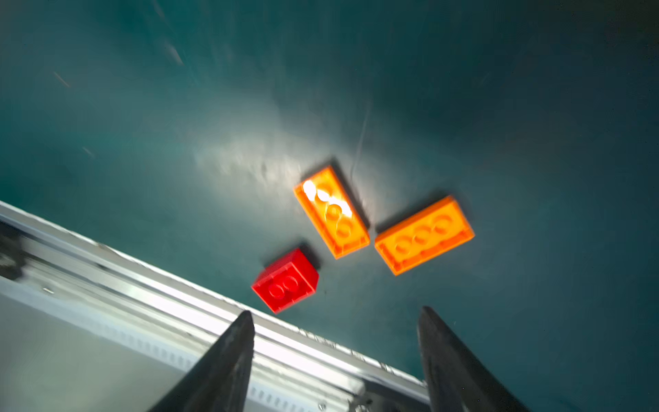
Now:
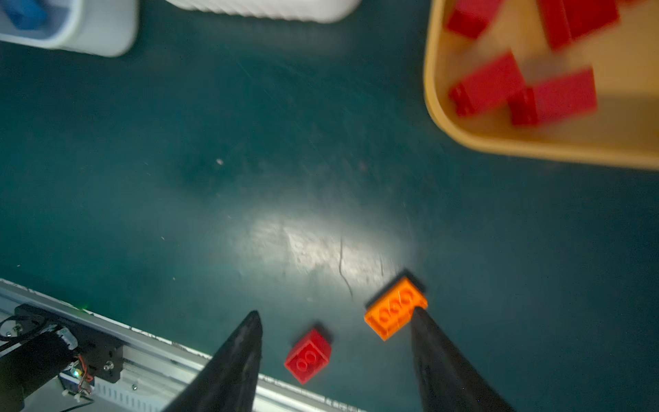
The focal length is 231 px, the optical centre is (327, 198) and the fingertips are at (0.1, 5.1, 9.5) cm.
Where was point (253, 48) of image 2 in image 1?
out of view
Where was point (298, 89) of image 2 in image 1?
out of view
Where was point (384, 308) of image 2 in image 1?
[405, 235]
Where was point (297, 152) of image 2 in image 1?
out of view
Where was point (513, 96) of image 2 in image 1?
out of view
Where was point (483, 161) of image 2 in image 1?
out of view
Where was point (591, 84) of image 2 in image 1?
out of view
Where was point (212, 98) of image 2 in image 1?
out of view
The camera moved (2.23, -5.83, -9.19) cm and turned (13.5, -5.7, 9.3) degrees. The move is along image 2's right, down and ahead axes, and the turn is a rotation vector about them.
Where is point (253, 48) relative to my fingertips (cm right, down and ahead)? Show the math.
In image 1: out of view, so can't triangulate
Depth by eye ~ 24.3 cm
Right of the camera ~ -7.9 cm
Down from the camera ~ -14.6 cm
From the fingertips = (right, down, depth) - fingertips = (-7.9, -14.6, 24.3) - (0.1, 5.1, 9.5) = (-8.0, -19.7, 14.8) cm
If I closed now, would that point be between the fingertips? no
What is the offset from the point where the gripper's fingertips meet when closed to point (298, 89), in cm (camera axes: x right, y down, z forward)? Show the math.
In image 1: out of view, so can't triangulate
Depth by eye ~ 24.2 cm
Right of the camera ~ -3.1 cm
Down from the camera ~ -10.5 cm
From the fingertips = (right, down, depth) - fingertips = (-3.1, -10.5, 24.2) - (0.1, 5.1, 9.5) = (-3.2, -15.6, 14.7) cm
If I closed now, would that point be between the fingertips? no
